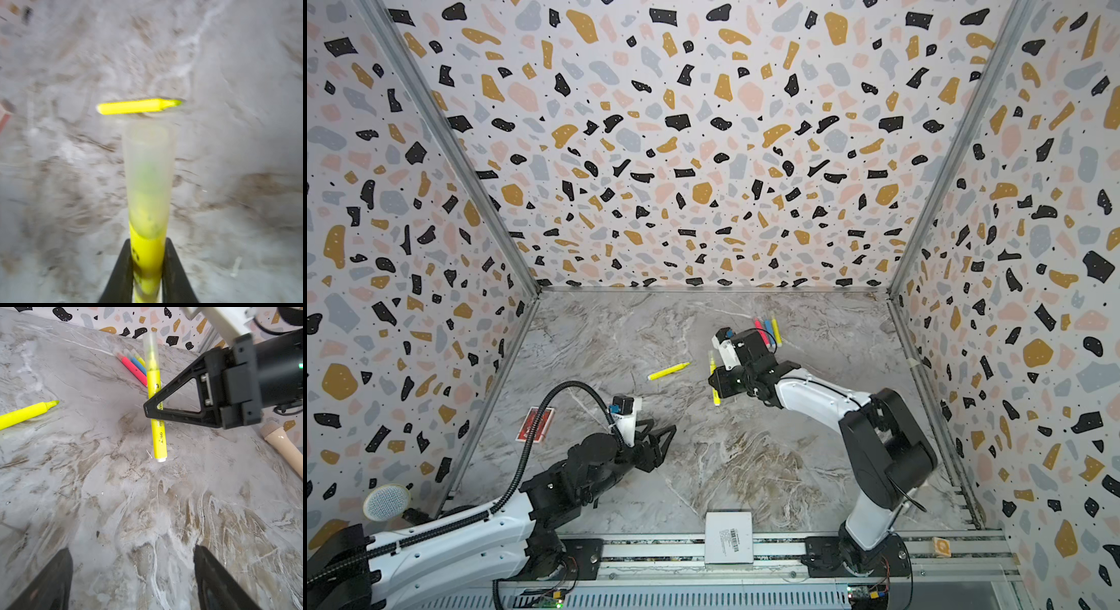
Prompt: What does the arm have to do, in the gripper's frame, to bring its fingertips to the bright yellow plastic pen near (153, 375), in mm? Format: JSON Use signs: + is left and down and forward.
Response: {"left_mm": -24, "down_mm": -62, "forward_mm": 161}

